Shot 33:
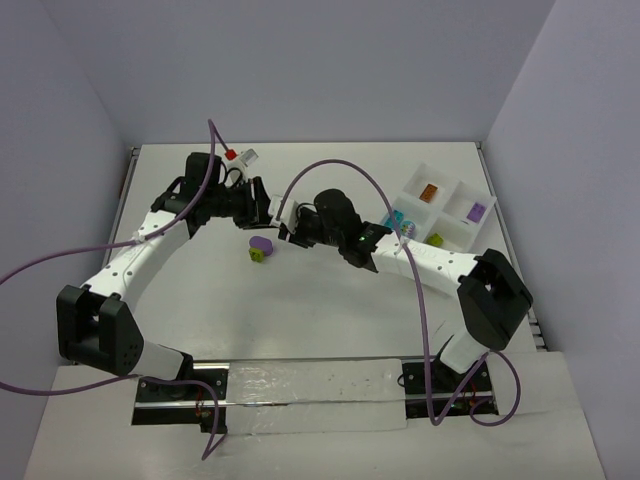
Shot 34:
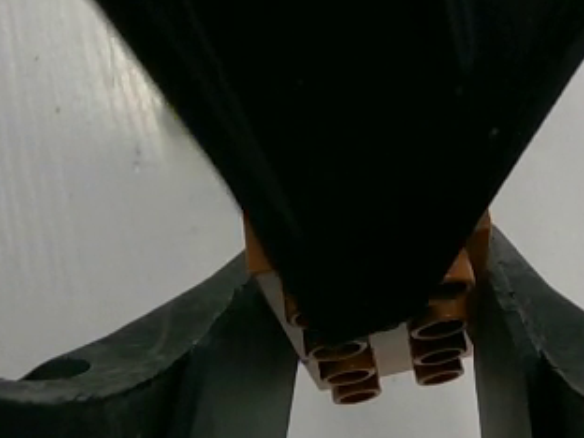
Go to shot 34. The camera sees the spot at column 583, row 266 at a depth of 35 cm.
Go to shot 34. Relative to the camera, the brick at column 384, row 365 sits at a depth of 14 cm.
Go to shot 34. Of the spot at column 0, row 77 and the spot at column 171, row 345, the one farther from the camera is the spot at column 0, row 77.
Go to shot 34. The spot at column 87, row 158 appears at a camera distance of 30 cm.
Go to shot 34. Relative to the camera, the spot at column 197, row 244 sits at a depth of 30 cm.
